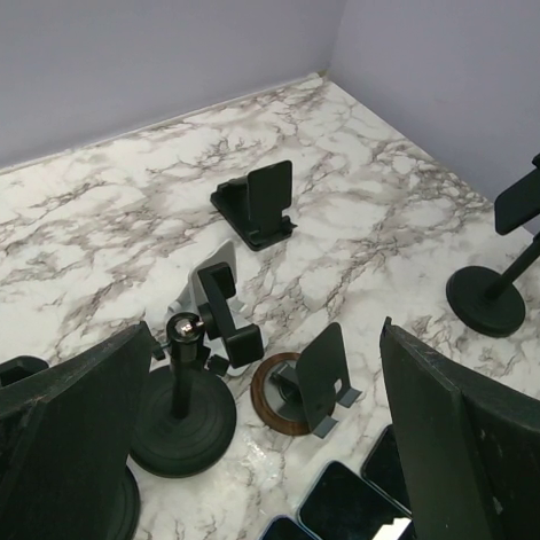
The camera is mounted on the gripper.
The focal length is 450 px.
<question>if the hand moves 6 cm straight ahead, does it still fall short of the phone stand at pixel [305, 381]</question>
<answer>yes</answer>
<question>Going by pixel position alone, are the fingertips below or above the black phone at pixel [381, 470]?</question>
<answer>above</answer>
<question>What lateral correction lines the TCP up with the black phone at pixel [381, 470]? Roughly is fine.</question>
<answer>10 cm right</answer>
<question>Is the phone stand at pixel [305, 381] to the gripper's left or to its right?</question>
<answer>right</answer>
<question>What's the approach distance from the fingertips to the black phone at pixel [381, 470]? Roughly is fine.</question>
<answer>6 cm</answer>
